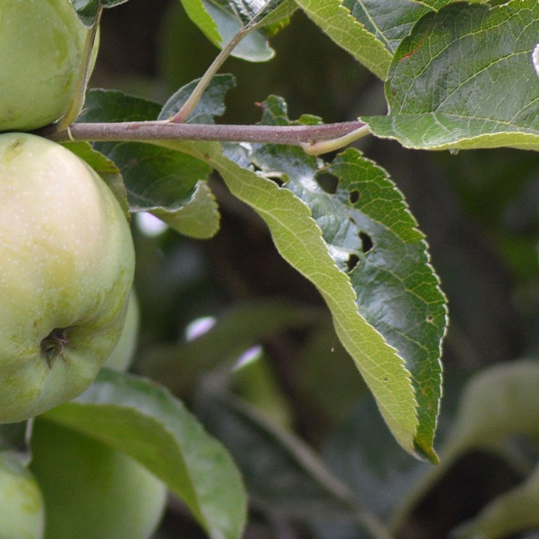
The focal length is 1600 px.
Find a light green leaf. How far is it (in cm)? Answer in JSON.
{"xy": [372, 255], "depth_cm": 45.8}
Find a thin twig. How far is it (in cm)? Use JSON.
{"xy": [213, 133], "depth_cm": 42.4}
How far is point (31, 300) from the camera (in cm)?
39.8
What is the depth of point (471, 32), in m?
0.419
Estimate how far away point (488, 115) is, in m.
0.409
